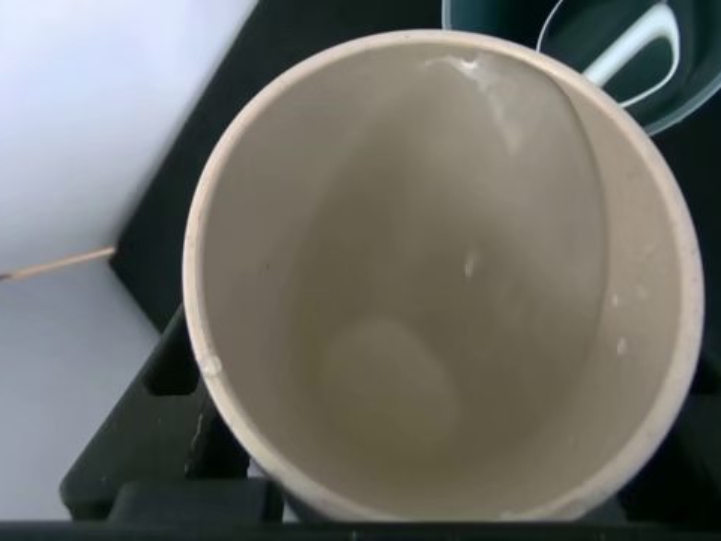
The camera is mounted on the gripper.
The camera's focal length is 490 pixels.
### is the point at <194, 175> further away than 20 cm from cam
yep

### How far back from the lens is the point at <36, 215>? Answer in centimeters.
Depth: 31.3 cm.

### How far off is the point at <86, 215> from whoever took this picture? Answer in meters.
It's roughly 0.343 m from the lens.

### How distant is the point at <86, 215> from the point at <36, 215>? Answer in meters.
roughly 0.034 m

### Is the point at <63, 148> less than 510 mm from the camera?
yep

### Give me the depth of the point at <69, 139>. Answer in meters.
It's about 0.275 m away.

